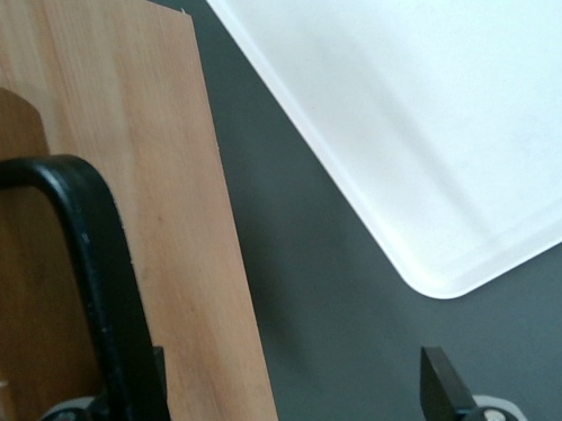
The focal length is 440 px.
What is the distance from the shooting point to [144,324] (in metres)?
0.120

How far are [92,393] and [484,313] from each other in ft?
0.932

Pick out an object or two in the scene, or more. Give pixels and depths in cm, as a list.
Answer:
- black bar handle [97, 274]: 10.8 cm

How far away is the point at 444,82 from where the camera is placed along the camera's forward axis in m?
0.302

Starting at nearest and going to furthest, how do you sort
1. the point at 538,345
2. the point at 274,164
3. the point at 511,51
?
1. the point at 511,51
2. the point at 538,345
3. the point at 274,164

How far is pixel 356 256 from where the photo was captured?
0.365 meters

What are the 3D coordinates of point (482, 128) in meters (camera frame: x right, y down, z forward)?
(0.143, -0.058, 0.296)

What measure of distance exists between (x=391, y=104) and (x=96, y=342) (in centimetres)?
27.4

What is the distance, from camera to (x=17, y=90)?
5.70 inches

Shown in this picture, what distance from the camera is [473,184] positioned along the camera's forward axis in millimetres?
306

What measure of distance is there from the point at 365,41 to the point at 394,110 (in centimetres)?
5.7

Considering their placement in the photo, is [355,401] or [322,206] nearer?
[322,206]

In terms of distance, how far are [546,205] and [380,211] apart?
0.393 feet

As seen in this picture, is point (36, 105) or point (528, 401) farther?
point (528, 401)

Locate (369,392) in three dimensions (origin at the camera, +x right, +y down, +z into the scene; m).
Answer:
(0.080, 0.164, 0.386)

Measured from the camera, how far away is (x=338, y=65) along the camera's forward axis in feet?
1.105

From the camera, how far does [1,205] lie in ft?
0.426

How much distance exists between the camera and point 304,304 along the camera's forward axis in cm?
40.0
